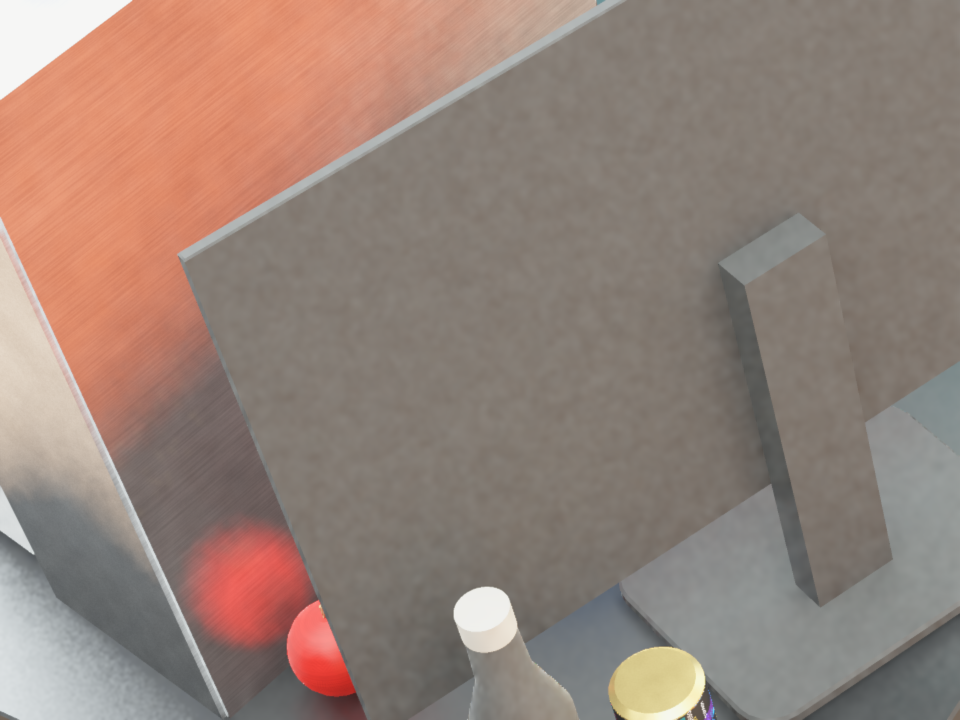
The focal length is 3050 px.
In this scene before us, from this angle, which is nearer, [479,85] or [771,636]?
[479,85]

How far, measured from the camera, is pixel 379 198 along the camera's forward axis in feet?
4.933

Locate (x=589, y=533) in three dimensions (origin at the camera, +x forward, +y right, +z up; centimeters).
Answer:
(171.7, 6.2, -9.8)

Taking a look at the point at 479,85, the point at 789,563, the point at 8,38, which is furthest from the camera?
the point at 789,563

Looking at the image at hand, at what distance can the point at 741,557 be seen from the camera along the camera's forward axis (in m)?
1.865

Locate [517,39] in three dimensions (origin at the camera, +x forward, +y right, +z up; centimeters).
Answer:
(181.8, 2.2, 19.1)

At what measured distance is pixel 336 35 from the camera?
1.711 metres

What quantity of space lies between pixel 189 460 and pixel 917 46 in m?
0.478

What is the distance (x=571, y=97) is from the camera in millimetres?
1537

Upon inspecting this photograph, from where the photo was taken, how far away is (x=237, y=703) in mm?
1881

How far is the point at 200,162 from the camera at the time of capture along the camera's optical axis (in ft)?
5.501

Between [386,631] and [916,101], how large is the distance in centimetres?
41.1

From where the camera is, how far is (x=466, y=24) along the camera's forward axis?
1.782 m

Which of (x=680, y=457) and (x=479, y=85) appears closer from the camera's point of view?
(x=479, y=85)

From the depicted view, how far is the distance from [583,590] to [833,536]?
0.160 meters

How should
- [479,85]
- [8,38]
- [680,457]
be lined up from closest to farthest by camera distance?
[479,85] < [8,38] < [680,457]

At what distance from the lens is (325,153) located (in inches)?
68.59

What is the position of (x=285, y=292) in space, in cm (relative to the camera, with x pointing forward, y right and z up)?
(150.3, -9.6, 3.3)

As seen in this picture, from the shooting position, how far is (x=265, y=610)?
1864mm

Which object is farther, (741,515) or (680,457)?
(741,515)

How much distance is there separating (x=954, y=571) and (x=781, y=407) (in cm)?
18.8

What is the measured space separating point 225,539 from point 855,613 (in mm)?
377

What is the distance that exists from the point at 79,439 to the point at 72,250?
139mm
